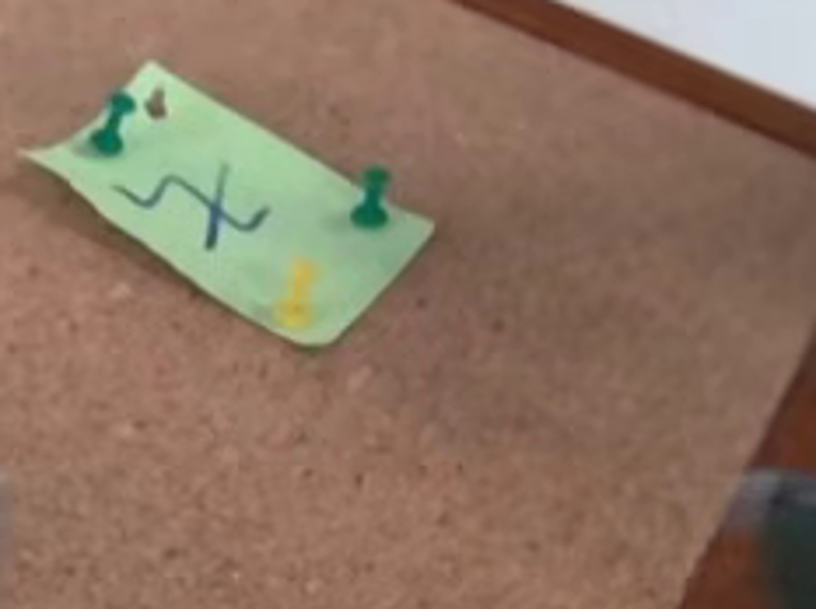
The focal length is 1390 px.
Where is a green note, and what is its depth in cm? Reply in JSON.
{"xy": [225, 201], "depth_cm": 29.5}
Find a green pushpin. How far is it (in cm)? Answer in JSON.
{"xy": [365, 215], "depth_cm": 29.4}
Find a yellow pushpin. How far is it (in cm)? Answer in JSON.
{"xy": [295, 313], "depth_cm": 27.3}
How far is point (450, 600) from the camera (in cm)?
23.1
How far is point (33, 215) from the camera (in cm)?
28.5
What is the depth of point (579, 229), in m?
0.307
